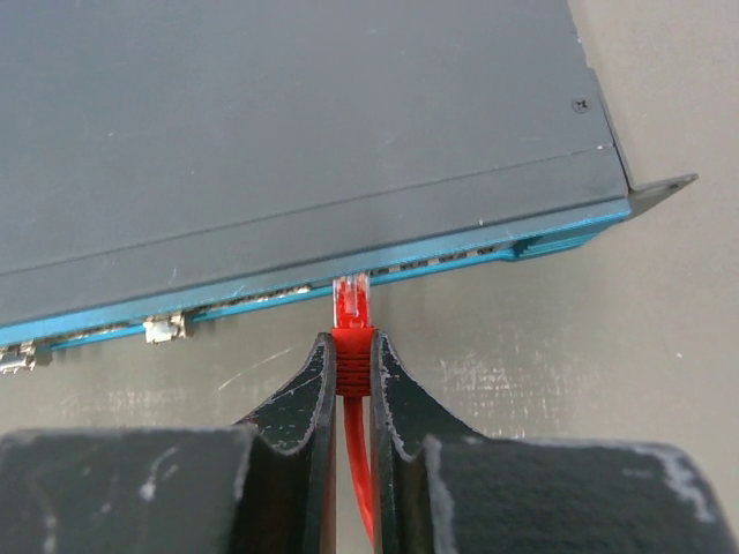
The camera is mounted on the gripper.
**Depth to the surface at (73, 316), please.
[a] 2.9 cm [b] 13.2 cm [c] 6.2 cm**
[b] 13.2 cm

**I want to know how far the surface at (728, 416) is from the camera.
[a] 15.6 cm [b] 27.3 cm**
[a] 15.6 cm

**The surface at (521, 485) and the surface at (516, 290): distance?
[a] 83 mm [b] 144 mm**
[b] 144 mm

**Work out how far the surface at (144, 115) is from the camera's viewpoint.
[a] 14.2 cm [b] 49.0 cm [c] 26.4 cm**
[a] 14.2 cm

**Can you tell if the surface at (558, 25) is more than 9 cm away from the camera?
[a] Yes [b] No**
[a] Yes

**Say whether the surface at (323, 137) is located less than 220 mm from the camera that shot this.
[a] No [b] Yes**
[b] Yes

